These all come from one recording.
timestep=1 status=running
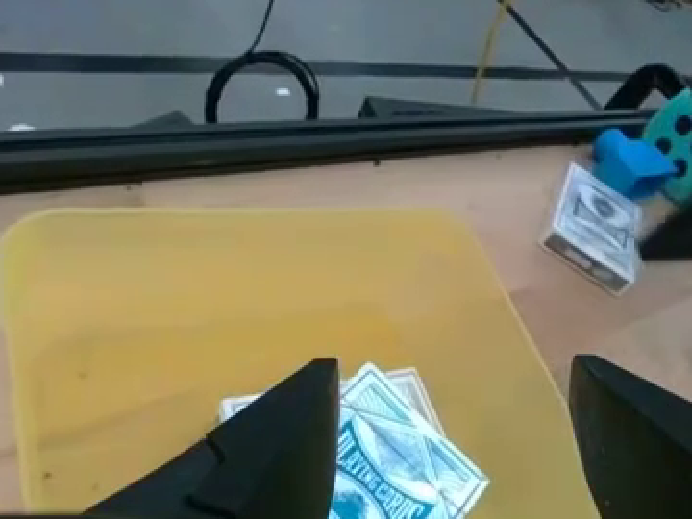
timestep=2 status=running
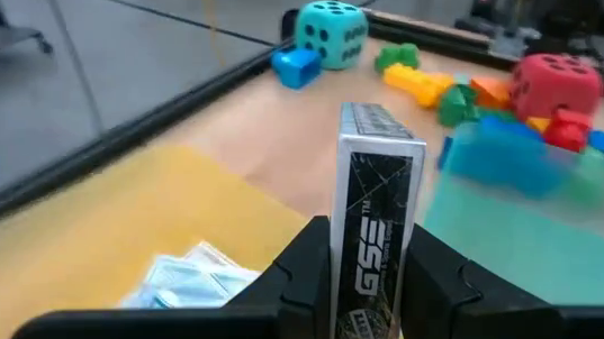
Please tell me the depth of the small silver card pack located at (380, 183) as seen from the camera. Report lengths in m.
Around 0.07 meters.
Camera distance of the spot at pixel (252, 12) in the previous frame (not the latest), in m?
Around 2.09 meters.
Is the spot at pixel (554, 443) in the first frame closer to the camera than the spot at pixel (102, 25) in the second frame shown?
Yes.
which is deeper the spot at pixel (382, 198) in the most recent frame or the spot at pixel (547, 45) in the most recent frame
The spot at pixel (547, 45) in the most recent frame.
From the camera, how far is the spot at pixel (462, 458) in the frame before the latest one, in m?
Around 0.24 meters.
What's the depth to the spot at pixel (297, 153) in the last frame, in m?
Around 0.38 meters.
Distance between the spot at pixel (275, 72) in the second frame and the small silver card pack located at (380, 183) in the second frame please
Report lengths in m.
Around 0.47 meters.
